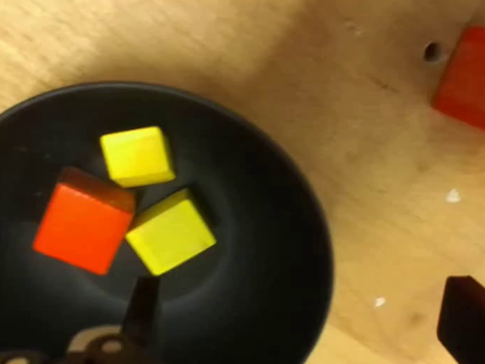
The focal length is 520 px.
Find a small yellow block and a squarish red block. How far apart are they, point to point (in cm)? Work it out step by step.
Small yellow block: at (138, 156), depth ≈ 23.8 cm
Squarish red block: at (85, 223), depth ≈ 24.2 cm
Gap in the image plane ≈ 4.0 cm
Depth gap = 24.2 − 23.8 = 0.4 cm
Distance = √(gap in the image plane² + depth gap²) = √(4.0² + 0.4²) = 4.0 cm
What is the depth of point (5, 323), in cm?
25.5
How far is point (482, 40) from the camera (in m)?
0.228
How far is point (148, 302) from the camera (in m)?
0.136
